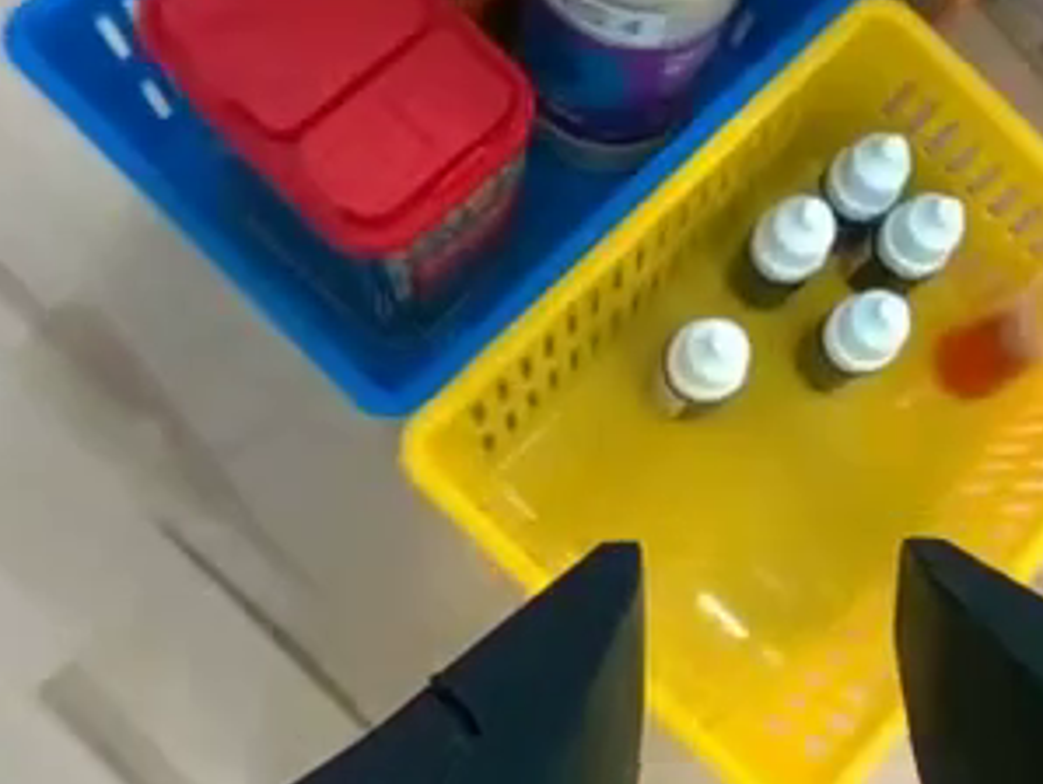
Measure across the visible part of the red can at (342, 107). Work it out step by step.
Actual span ≈ 4.7 cm
Opposite edges: (263, 176), (456, 9)
Span in pixels = √((456 - 263)² + (176 - 9)²) = 255 px
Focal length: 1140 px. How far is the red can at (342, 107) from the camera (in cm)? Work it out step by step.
Distance = focal length · actual span / span in pixels = 1140 · 4.7 / 255 = 21.0 cm
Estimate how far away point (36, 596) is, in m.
0.257
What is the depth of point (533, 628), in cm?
8.4
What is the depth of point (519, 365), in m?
0.236
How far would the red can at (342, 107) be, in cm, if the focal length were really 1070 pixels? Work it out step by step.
Distance = focal length · actual span / span in pixels = 1070 · 4.7 / 255 = 19.7 cm
